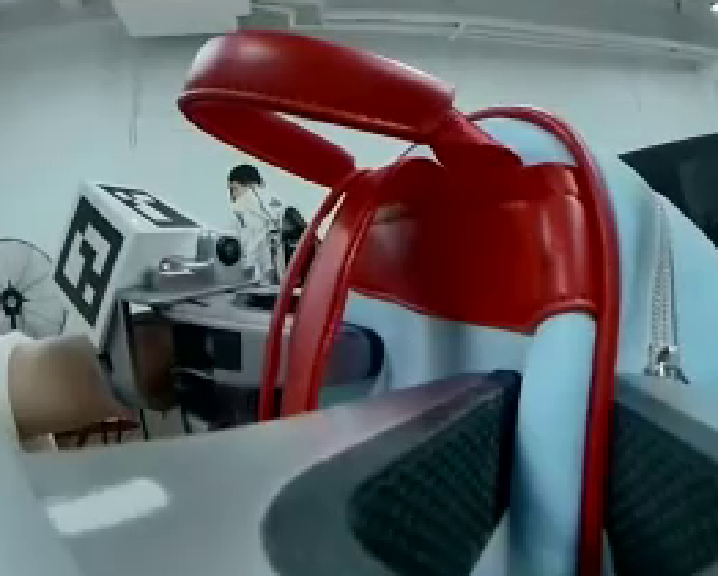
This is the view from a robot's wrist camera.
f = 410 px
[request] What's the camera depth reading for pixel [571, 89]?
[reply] 3.60 m
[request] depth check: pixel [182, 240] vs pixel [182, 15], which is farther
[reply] Pixel [182, 15]
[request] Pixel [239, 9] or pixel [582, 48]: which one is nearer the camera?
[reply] Pixel [239, 9]
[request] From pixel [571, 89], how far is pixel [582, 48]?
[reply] 0.50 m
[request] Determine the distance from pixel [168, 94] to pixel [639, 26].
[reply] 4.86 m
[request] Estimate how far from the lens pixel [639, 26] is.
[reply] 3.25 m
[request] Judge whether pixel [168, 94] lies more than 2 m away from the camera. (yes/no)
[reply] Yes
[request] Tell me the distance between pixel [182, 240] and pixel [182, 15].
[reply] 3.45 m
